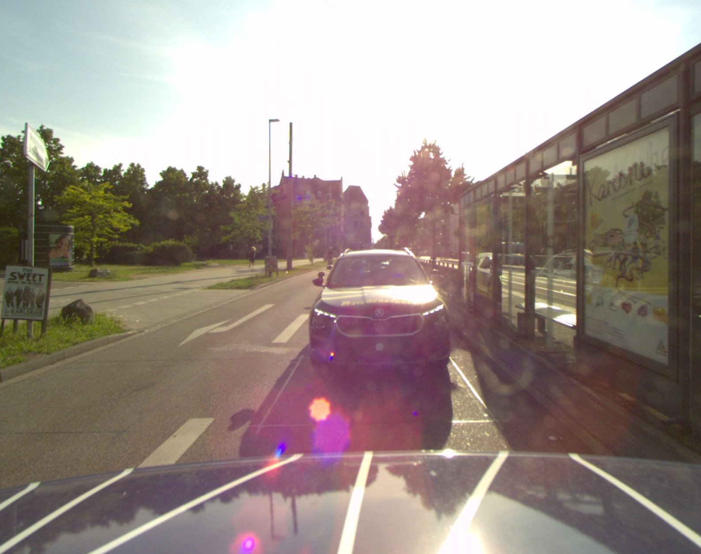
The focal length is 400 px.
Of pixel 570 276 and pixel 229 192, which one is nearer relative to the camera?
pixel 570 276

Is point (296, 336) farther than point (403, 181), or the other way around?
point (403, 181)

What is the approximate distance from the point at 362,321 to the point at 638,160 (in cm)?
294

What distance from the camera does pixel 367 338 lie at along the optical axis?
4324mm

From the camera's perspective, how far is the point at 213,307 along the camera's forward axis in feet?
40.1

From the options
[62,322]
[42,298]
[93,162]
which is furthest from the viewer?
[93,162]

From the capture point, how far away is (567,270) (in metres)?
27.1

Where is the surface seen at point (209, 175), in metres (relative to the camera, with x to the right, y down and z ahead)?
(-19.96, -14.68, 57.55)

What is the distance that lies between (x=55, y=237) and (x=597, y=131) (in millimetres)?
25841

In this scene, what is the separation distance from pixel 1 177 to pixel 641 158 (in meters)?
55.7

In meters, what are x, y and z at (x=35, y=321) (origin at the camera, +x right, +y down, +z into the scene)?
(-5.04, 0.70, 6.75)

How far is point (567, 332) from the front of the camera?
4.79 metres

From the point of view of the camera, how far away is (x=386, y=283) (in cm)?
662

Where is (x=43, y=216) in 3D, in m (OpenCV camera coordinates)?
(-29.16, -5.86, 39.45)

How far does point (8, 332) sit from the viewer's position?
756 centimetres

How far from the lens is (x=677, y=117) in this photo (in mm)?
2543

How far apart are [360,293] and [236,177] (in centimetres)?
6002

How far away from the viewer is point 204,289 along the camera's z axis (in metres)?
16.5

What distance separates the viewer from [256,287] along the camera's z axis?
1759 cm

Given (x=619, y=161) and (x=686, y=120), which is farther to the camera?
(x=619, y=161)

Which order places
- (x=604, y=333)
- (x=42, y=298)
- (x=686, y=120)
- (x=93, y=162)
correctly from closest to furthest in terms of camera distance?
(x=686, y=120), (x=604, y=333), (x=42, y=298), (x=93, y=162)

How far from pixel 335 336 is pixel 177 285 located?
1489 centimetres

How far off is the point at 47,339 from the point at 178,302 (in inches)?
220
